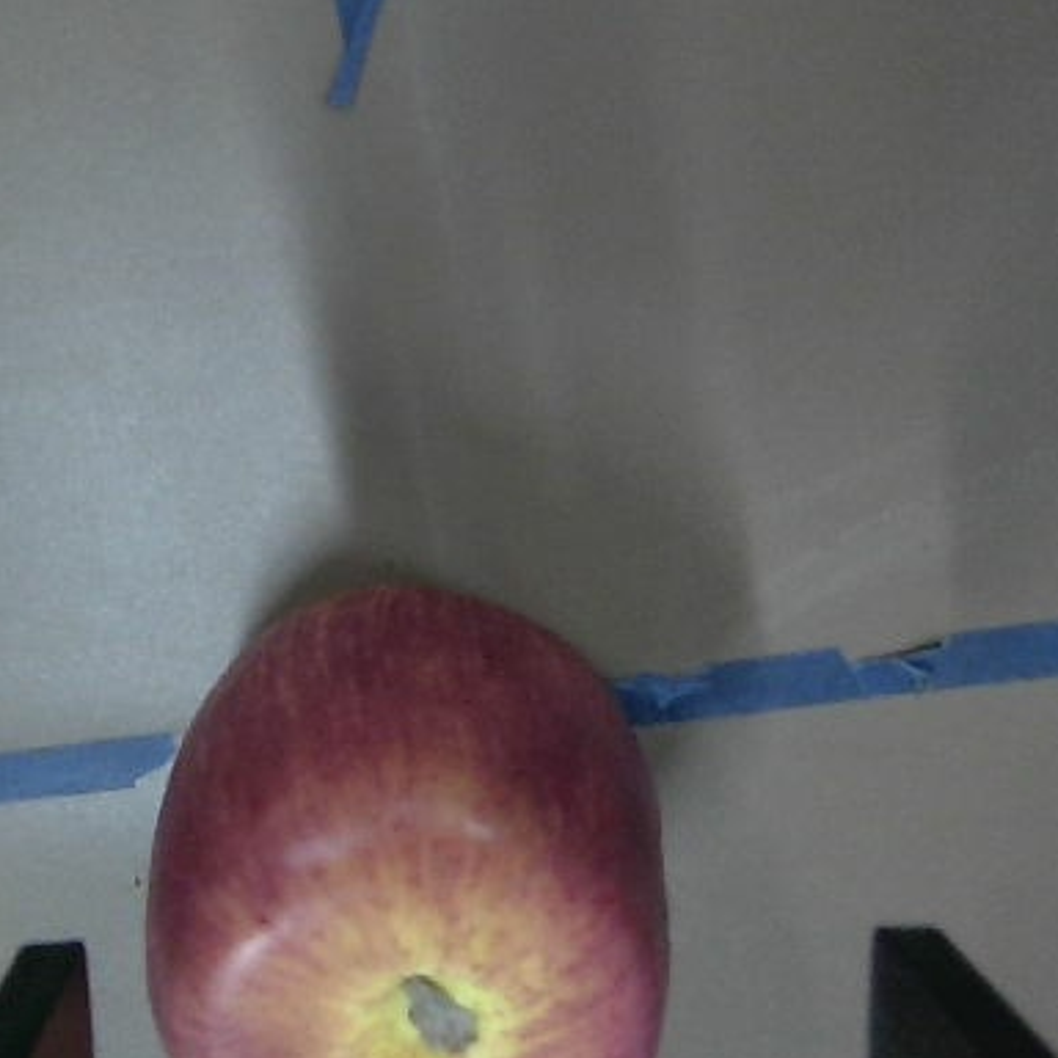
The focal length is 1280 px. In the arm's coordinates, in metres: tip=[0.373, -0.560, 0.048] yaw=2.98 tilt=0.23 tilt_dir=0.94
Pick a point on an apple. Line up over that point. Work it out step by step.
Apple: at (406, 894)
Spot straight below the gripper: (471, 962)
Offset right in the picture ≈ -0.008 m
Offset up in the picture ≈ 0.016 m
Picture right, in the arm's axes = (cos(yaw), sin(yaw)) = (cos(2.98), sin(2.98)) = (-0.987, 0.161)
Picture up, in the arm's axes = (-sin(yaw), cos(yaw)) = (-0.161, -0.987)
Move = offset right · picture right + offset up · picture up = -0.008 · (-0.987, 0.161) + 0.016 · (-0.161, -0.987) = (0.005, -0.017) m
Goal = tip + move = (0.373, -0.560) + (0.005, -0.017) = (0.378, -0.577) m
Length of the move = √(0.005² + (-0.017)²) = 0.018 m
Already lined up (within 0.02 m)? 0.018 < 0.02, so yes
